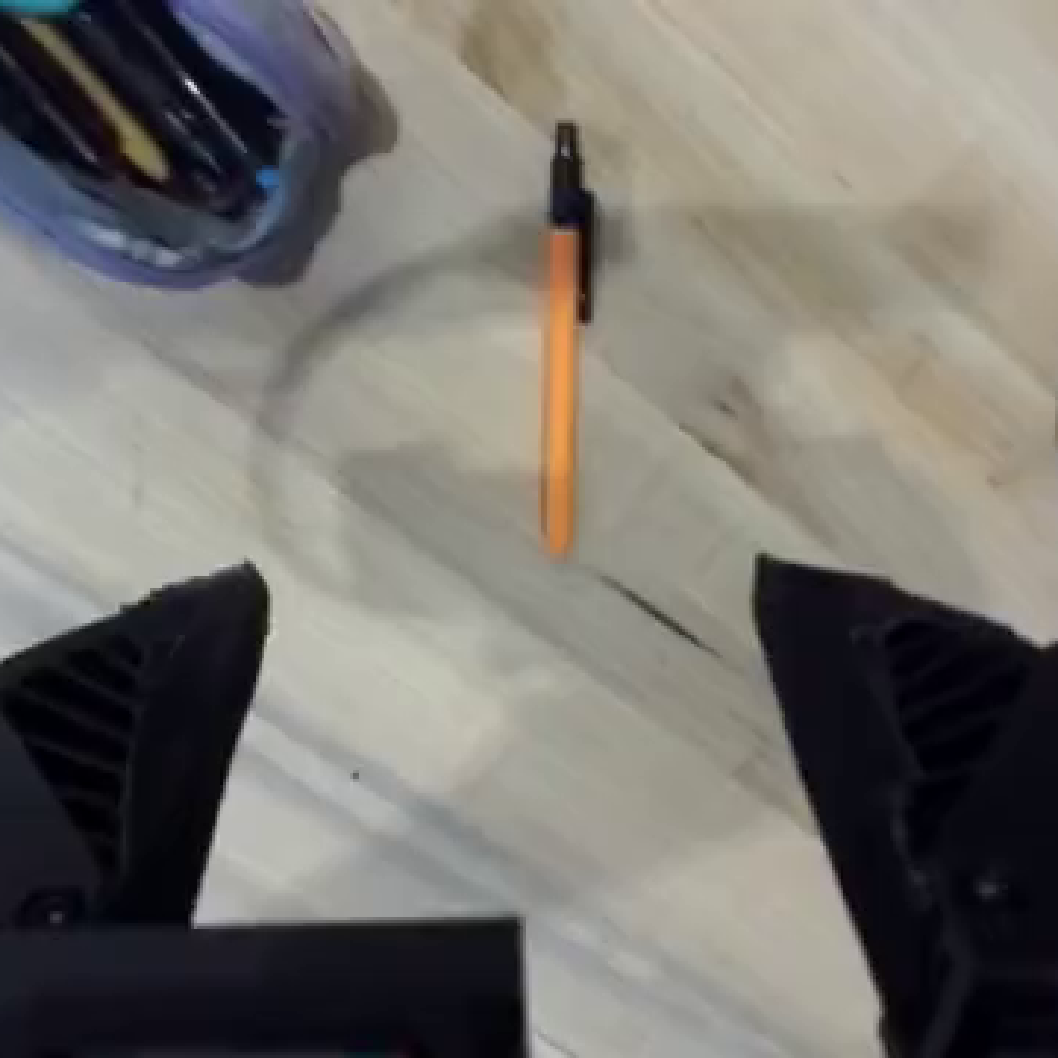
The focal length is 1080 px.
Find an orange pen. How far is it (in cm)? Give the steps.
Pixel: (571, 204)
Edges: (554, 556), (575, 128)
Span in the image = sqrt((575 - 554)^2 + (556 - 128)^2) = 429 px
Physical span ≈ 14.4 cm
Depth = focal length * physical span / span in the image = 1080 * 14.4 / 429 = 36.3 cm
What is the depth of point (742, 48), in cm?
34.4
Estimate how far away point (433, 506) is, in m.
0.380
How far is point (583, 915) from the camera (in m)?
0.429
